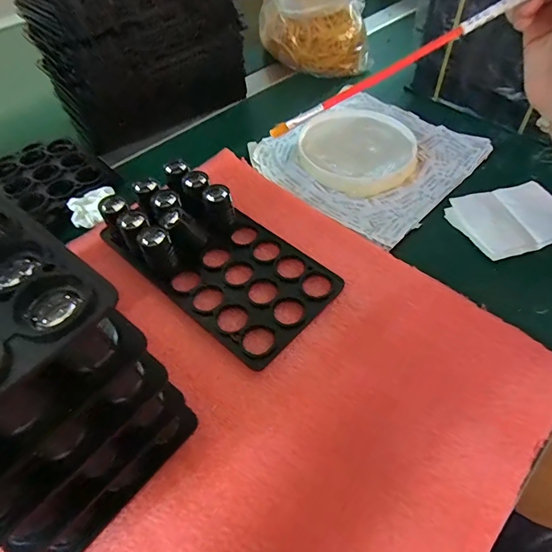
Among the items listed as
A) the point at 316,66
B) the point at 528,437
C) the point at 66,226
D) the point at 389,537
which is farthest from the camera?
the point at 316,66

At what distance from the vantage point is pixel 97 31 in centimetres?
37.0

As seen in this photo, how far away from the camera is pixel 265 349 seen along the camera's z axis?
287 millimetres

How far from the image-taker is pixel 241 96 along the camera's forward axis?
502 mm

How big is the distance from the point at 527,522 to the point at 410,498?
0.373m

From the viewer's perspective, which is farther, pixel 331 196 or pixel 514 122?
pixel 514 122

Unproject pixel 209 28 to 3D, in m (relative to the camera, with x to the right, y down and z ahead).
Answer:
(-0.069, -0.261, 0.435)

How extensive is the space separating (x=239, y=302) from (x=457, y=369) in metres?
0.162

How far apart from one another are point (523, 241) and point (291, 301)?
0.679 feet

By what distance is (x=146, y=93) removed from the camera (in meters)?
0.424

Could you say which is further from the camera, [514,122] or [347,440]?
[514,122]

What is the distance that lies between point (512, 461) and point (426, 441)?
1.95 inches

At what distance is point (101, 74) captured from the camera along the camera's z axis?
1.298 feet

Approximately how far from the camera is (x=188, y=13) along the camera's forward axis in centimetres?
41.5

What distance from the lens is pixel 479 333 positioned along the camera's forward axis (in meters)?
0.281

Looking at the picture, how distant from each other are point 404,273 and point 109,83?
0.331 meters

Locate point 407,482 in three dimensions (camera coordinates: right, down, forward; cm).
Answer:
(7.6, 11.9, 22.9)

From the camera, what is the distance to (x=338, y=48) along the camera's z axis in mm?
500

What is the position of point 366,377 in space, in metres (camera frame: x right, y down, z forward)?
(0.062, 0.069, 0.271)

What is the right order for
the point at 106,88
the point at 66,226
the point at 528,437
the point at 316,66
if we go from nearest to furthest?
the point at 528,437
the point at 66,226
the point at 106,88
the point at 316,66

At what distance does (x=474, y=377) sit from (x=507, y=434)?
0.038 meters

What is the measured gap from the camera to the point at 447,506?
0.715ft
